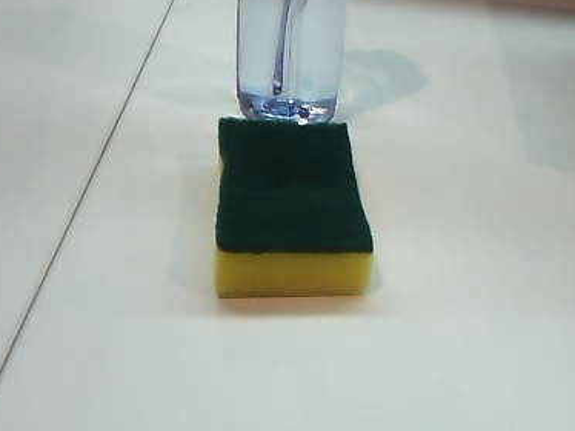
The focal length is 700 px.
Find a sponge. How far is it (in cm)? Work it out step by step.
Position in the image: (294, 231)
Edges: (219, 207), (362, 207)
Span in the image = 362 - 219 = 143 px
Actual span ≈ 6.7 cm
Distance from the camera = focal length · actual span / span in the image = 700 · 6.7 / 143 = 32.8 cm
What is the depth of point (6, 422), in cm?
25.7
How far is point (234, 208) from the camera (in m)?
0.322
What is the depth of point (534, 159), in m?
0.441
